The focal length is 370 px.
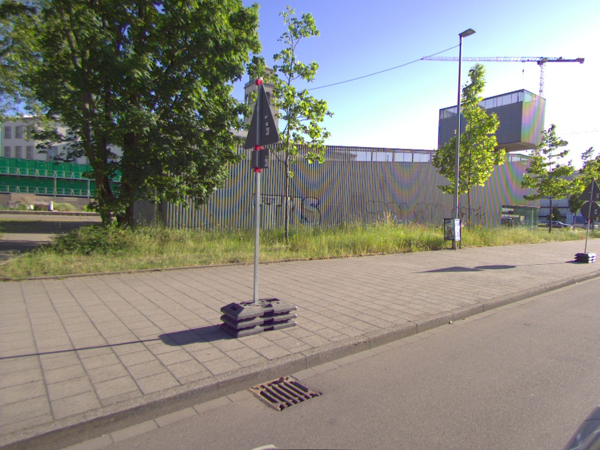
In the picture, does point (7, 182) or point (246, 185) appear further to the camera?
point (7, 182)

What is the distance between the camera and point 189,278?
24.5ft

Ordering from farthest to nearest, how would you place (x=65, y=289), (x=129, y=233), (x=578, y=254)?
1. (x=578, y=254)
2. (x=129, y=233)
3. (x=65, y=289)

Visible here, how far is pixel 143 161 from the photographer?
35.0ft

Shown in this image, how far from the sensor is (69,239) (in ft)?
34.1

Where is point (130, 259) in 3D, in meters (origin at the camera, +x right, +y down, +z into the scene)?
(-4.06, 0.80, 9.06)

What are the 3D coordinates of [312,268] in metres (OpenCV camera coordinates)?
(0.33, 1.03, 9.18)

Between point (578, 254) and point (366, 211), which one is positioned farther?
point (366, 211)

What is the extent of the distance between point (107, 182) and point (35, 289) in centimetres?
711

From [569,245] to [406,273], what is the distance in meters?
15.8

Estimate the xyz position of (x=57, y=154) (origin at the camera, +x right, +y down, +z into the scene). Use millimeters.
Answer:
(-6522, -1827, 10213)

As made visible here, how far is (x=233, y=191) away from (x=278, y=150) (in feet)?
24.9

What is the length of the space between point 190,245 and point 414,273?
625 centimetres

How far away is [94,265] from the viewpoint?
315 inches

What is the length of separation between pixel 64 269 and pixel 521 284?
9.63 m

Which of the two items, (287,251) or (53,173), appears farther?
(53,173)

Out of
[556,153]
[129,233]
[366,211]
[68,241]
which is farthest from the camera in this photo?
[556,153]

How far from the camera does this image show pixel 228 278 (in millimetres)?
7547

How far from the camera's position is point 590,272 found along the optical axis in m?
10.2

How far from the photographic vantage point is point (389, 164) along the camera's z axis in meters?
25.2

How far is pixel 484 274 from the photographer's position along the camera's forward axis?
9.14m

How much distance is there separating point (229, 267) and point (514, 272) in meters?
7.36

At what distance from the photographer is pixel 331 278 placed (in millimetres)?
7937
